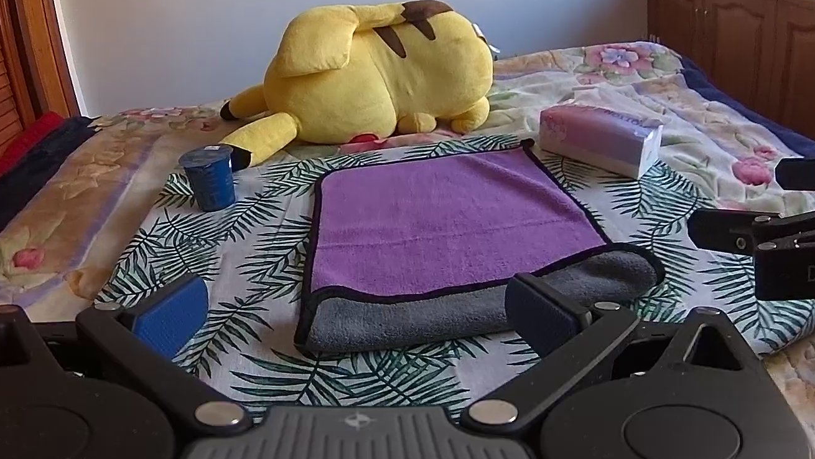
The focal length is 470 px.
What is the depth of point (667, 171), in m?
0.47
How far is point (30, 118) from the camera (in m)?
0.72
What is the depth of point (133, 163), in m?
0.67
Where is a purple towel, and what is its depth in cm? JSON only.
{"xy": [415, 245], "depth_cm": 40.6}
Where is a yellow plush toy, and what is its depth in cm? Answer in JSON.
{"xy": [349, 71], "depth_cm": 66.7}
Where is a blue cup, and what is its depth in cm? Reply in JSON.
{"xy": [208, 167], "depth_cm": 49.3}
